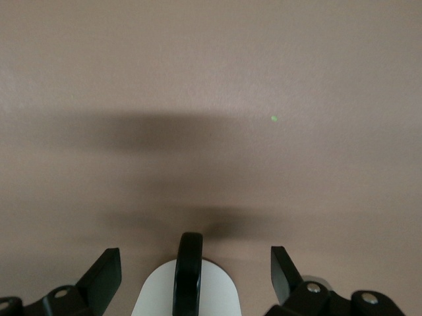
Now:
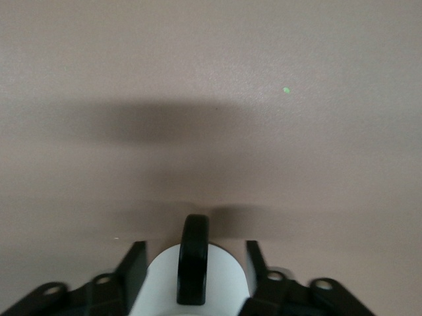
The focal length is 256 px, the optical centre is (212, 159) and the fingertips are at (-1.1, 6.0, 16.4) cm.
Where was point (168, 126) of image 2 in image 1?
[162, 136]
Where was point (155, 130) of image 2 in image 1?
[150, 139]
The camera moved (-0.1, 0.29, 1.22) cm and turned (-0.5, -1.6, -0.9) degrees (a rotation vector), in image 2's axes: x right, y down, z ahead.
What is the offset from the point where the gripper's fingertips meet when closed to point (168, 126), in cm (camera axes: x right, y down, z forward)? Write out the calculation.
In image 1: (162, 136)
Lens distortion: small
With the camera's turn undone = (162, 136) rotated by (0.5, 1.6, 0.9) degrees = (170, 133)
Disparity in y = 133 - 126 = 7 px, too small to triangulate
Depth ≈ 18.9 cm
Right of the camera = (x - centre x) · depth / focal length = (168 - 212) · 18.9 / 256 = -3.2 cm
Down from the camera = (y - centre y) · depth / focal length = (126 - 159) · 18.9 / 256 = -2.4 cm
From the fingertips = (right, down, depth) - fingertips = (-3.2, -2.4, 18.9) - (-1.1, 6.0, 16.4) = (-2.1, -8.4, 2.5) cm
Between the fingers? no
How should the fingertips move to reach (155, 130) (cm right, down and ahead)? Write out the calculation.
In image 1: (150, 139)
Lens distortion: small
With the camera's turn undone = (150, 139) rotated by (0.5, 1.6, 0.9) degrees = (158, 136)
Disparity in y = 136 - 130 = 6 px, too small to triangulate
Depth ≈ 19.0 cm
Right of the camera = (x - centre x) · depth / focal length = (155 - 212) · 19.0 / 256 = -4.2 cm
Down from the camera = (y - centre y) · depth / focal length = (130 - 159) · 19.0 / 256 = -2.2 cm
From the fingertips = (right, down, depth) - fingertips = (-4.2, -2.2, 19.0) - (-1.1, 6.0, 16.4) = (-3.1, -8.2, 2.6) cm
Between the fingers? no
